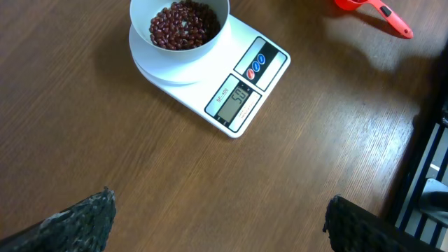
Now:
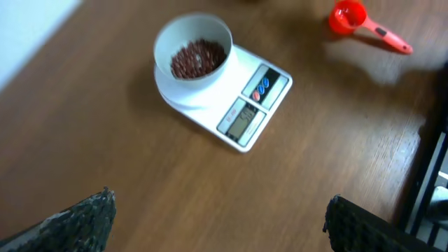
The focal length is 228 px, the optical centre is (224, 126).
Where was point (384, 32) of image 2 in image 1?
[389, 12]
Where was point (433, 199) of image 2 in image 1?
[425, 191]
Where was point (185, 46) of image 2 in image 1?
[168, 6]
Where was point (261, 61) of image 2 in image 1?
[258, 35]
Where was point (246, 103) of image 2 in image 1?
[239, 81]
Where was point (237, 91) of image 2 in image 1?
[229, 67]
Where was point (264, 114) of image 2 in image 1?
[259, 95]
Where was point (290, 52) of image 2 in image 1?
[288, 26]
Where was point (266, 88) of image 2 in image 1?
[262, 65]
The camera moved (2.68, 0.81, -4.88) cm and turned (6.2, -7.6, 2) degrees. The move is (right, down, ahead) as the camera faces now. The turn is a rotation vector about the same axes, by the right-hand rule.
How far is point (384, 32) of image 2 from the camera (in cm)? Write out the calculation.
Match in image 1: (389, 12)
Lens distortion: small
Corrected for the turn = (389, 12) rotated by (-6.2, 7.6, -2) degrees = (426, 24)
Disparity in x = 426 - 384 = 42 px
Pixels from centre = 426 - 224 = 202 px
Depth = (focal length · move right - pixels from centre · move ahead) / disparity = (228 · 2.68 - 202 · (-4.88)) / 42 = (611.04 - (-985.76)) / 42 = 1596.8 / 42 = 38.0 cm
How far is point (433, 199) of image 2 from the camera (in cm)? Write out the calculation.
Match in image 1: (425, 191)
Lens distortion: small
Corrected for the turn = (425, 191) rotated by (-6.2, 7.6, -2) degrees = (500, 222)
Disparity in x = 500 - 433 = 67 px
Pixels from centre = 500 - 224 = 276 px
Depth = (focal length · move right - pixels from centre · move ahead) / disparity = (228 · 2.68 - 276 · (-4.88)) / 67 = (611.04 - (-1346.88)) / 67 = 1957.92 / 67 = 29.2 cm
